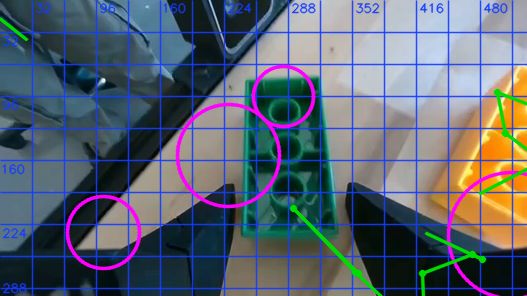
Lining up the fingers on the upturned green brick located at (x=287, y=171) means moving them zero centimetres to the left and one centimetre up.
